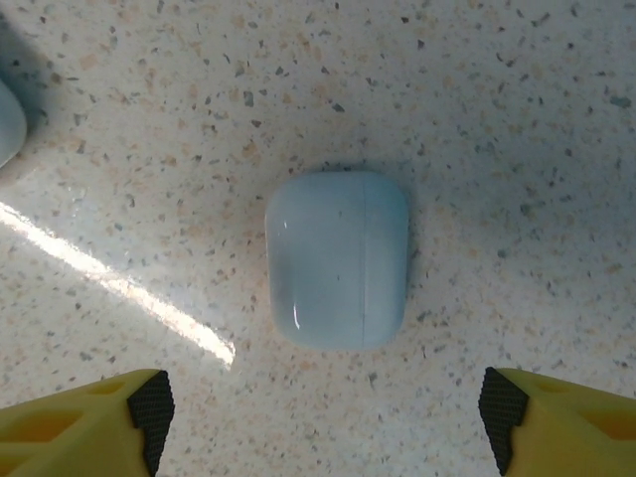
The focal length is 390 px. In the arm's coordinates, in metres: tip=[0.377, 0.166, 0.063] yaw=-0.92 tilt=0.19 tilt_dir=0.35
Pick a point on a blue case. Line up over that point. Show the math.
Blue case: at (337, 259)
Going straight down, the gripper lands at: (318, 324)
Gap right in the picture ≈ 0.006 m
Gap up in the picture ≈ 0.021 m
Picture right, in the arm's axes = (cos(yaw), sin(yaw)) = (cos(-0.92), sin(-0.92)) = (0.606, -0.796)
Picture up, in the arm's axes = (-sin(yaw), cos(yaw)) = (0.796, 0.606)
Move = gap right × picture right + gap up × picture up = 0.006 × (0.606, -0.796) + 0.021 × (0.796, 0.606) = (0.020, 0.008) m
Target = tip + move = (0.377, 0.166) + (0.020, 0.008) = (0.397, 0.174) m
Distance to move = √(0.020² + 0.008²) = 0.022 m
Lined up already (within 0.02 m)? 0.022 ≥ 0.02, so no
